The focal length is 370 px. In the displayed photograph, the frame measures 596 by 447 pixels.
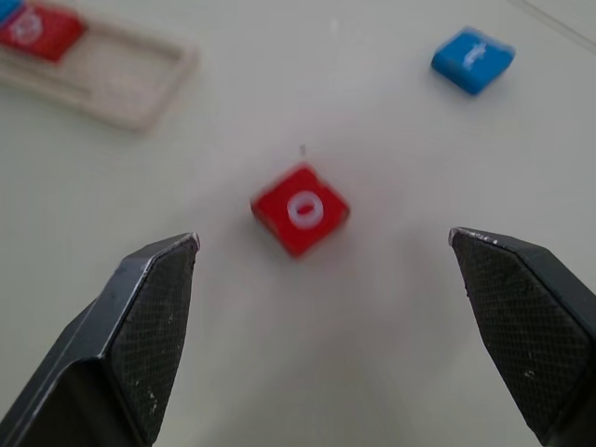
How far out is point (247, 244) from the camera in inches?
5.63

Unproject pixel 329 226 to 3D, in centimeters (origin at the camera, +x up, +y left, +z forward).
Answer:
(-0.1, -1.3, 13.7)

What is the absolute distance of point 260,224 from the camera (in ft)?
0.483

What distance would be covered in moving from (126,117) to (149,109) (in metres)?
0.012

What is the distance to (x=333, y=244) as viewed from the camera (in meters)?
0.140

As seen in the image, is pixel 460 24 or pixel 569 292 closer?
pixel 569 292

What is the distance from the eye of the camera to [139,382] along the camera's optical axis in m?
0.064

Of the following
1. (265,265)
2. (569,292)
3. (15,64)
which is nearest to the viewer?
(569,292)

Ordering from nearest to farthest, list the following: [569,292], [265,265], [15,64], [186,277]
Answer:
[569,292], [186,277], [265,265], [15,64]

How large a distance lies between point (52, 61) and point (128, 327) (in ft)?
0.631

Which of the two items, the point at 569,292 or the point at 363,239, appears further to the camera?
the point at 363,239

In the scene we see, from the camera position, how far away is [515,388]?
0.239 ft

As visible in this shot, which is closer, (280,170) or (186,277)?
(186,277)

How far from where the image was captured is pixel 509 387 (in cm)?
7.5

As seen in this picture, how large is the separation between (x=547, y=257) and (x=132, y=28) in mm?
220

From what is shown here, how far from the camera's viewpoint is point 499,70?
177 mm

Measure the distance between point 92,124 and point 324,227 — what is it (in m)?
0.124

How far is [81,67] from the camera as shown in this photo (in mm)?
191

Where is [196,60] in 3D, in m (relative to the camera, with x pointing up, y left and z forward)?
(0.085, 0.050, 0.189)

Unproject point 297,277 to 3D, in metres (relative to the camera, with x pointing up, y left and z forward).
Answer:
(-0.020, -0.002, 0.136)

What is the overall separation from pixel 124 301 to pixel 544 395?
0.251ft

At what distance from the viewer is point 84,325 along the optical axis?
61mm
